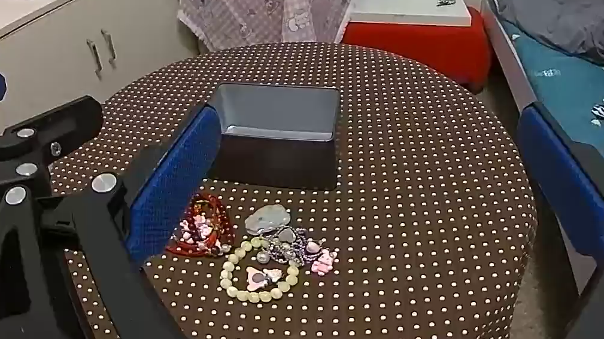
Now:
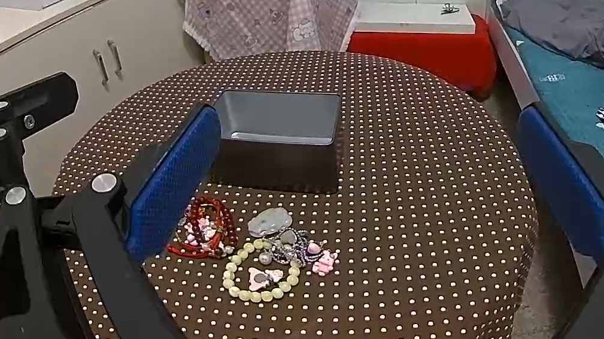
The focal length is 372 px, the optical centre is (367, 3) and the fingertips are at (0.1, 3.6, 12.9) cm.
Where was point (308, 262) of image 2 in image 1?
[307, 261]
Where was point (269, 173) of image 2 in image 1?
[267, 169]
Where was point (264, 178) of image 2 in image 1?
[261, 174]
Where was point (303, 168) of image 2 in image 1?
[302, 164]
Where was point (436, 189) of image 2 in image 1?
[435, 187]
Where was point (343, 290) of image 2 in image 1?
[343, 290]
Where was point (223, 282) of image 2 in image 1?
[221, 282]
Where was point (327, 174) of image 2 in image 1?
[325, 171]
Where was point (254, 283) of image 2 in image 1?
[252, 282]
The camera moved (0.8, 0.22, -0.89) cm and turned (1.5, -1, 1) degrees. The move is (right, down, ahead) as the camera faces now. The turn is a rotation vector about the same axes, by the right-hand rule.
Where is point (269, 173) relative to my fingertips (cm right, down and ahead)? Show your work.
In image 1: (267, 169)
Lens distortion: too large to triangulate
Depth ≈ 32.8 cm
Right of the camera ≈ -9.5 cm
Down from the camera ≈ 16.7 cm
Offset = (right, down, depth) - fingertips = (-9.5, 16.7, 32.8) - (0.1, 3.6, 12.9) = (-9.6, 13.1, 19.9) cm
Between the fingers? no
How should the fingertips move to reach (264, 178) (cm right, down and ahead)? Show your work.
In image 1: (261, 174)
Lens distortion: too large to triangulate
Depth ≈ 33.1 cm
Right of the camera ≈ -10.3 cm
Down from the camera ≈ 17.5 cm
Offset = (right, down, depth) - fingertips = (-10.3, 17.5, 33.1) - (0.1, 3.6, 12.9) = (-10.4, 13.9, 20.2) cm
Between the fingers? no
